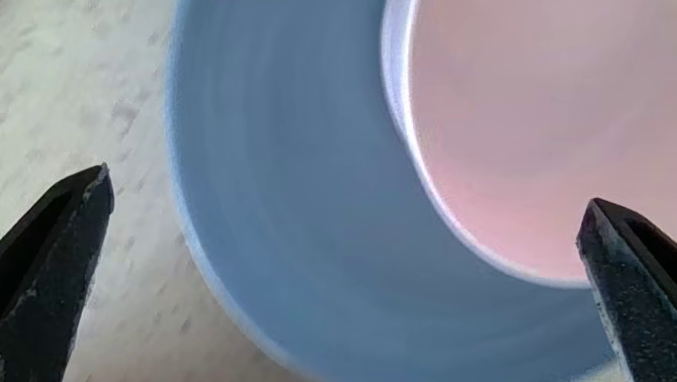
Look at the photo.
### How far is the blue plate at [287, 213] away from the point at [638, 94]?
Straight line: 114 millimeters.

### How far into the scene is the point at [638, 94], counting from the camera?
I'd say 204 millimeters.

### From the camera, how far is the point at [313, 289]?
189 millimeters.

